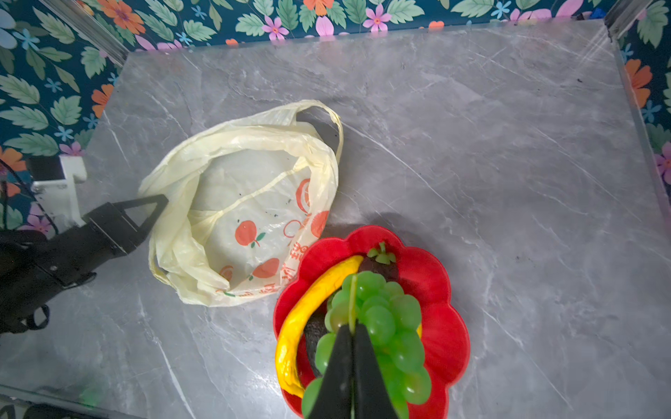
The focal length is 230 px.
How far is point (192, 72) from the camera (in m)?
0.58
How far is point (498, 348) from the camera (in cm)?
32.0
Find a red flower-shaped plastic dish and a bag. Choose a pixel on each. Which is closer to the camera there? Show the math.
Red flower-shaped plastic dish: at (425, 280), depth ≈ 33.5 cm
Bag: at (248, 181), depth ≈ 46.3 cm
Comparison: 33.5 < 46.3
Closer: red flower-shaped plastic dish
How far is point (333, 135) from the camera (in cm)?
46.2
